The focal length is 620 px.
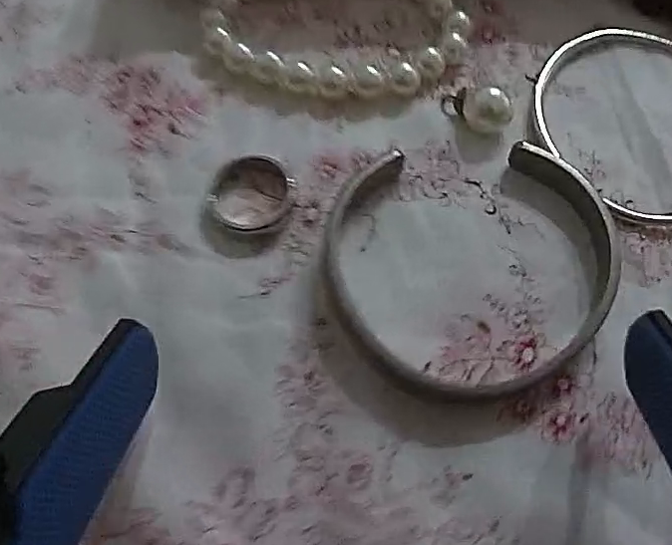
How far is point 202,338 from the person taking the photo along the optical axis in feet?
0.441

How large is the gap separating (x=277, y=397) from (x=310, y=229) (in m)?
0.041

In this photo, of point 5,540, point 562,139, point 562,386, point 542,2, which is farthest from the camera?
point 542,2

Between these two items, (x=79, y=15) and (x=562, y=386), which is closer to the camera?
(x=562, y=386)

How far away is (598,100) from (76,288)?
14.9cm

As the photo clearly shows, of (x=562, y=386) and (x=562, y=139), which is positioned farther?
(x=562, y=139)

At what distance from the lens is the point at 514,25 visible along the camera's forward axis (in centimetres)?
17.2

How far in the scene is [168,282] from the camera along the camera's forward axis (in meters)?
0.140

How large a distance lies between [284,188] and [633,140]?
0.095 metres

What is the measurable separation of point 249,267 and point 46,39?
11.1cm

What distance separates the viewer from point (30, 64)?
0.565 ft

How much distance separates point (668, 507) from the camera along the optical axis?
0.369 feet

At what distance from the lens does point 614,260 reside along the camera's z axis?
12.9 centimetres

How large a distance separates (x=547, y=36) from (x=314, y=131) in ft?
0.260

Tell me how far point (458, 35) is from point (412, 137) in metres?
0.036

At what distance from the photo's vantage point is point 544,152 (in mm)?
143

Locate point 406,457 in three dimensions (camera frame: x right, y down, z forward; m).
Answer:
(0.014, 0.039, 0.122)

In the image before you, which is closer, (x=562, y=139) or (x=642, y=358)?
(x=642, y=358)

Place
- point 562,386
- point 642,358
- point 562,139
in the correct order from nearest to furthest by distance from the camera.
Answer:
point 642,358 < point 562,386 < point 562,139

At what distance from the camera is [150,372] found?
4.73 inches

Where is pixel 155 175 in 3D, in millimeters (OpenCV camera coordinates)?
(-47, -24, 152)

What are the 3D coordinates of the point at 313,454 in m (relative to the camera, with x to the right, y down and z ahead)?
(-0.005, 0.038, 0.124)

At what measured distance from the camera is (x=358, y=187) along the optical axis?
142 mm
